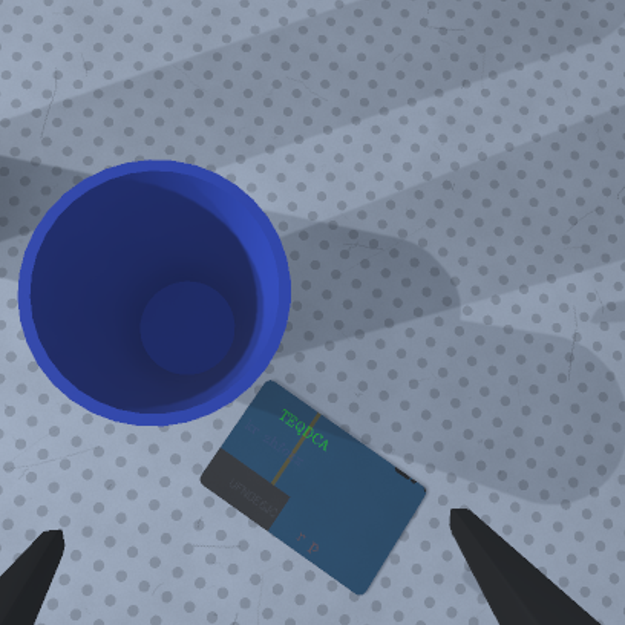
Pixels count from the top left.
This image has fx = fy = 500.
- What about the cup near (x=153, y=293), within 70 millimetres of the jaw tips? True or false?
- false
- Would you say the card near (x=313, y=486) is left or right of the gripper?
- right
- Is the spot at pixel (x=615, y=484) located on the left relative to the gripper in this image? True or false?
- false
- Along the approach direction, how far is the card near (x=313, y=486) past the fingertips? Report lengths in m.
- 0.082 metres
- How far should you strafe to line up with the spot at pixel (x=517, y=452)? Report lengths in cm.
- right 11.9 centimetres
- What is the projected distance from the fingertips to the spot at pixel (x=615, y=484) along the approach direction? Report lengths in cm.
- 8.6 centimetres
